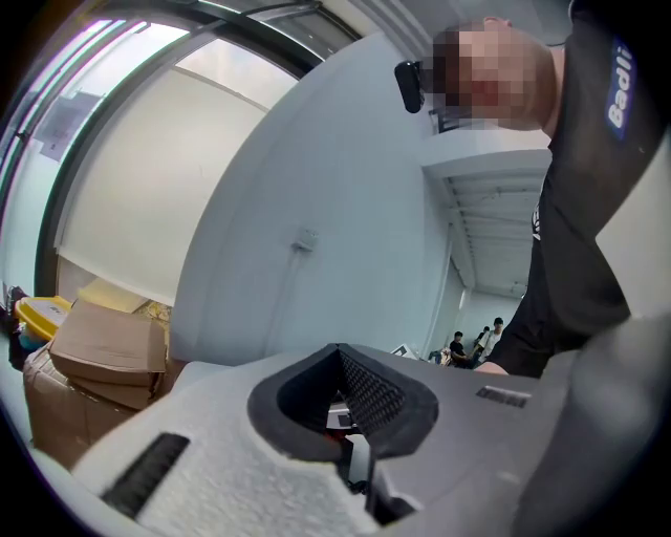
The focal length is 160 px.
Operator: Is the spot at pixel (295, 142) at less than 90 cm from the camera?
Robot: Yes
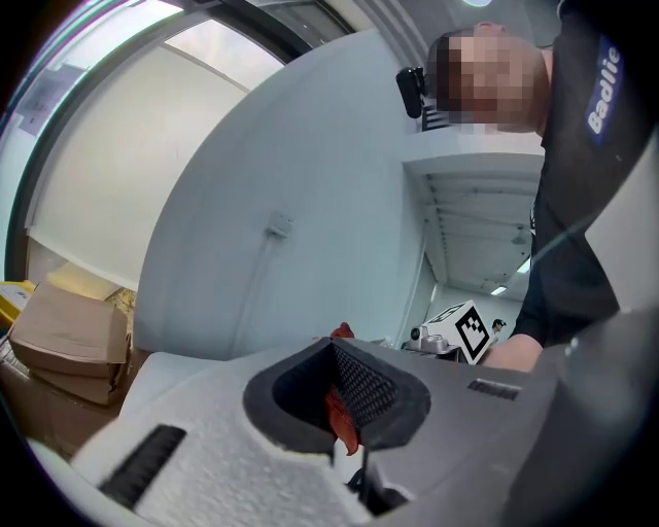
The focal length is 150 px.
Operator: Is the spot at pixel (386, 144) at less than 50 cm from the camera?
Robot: No
